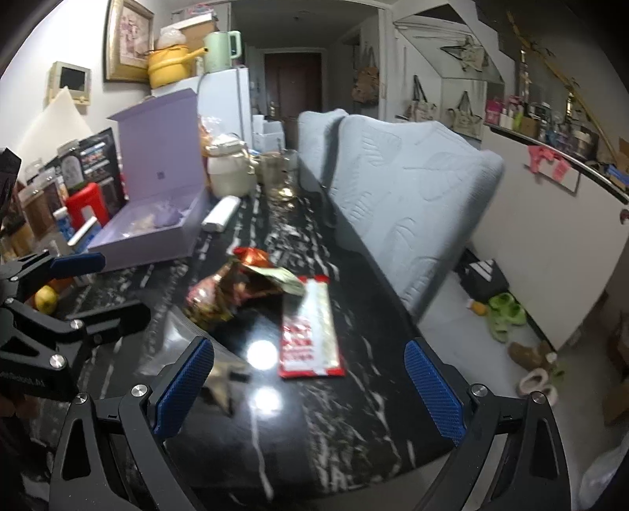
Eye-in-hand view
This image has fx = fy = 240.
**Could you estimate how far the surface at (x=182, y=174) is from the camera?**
About 47.7 cm

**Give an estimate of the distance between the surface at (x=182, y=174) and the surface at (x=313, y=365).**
About 50.4 cm

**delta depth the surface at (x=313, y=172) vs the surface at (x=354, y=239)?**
About 35.7 cm

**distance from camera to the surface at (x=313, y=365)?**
About 21.2 cm

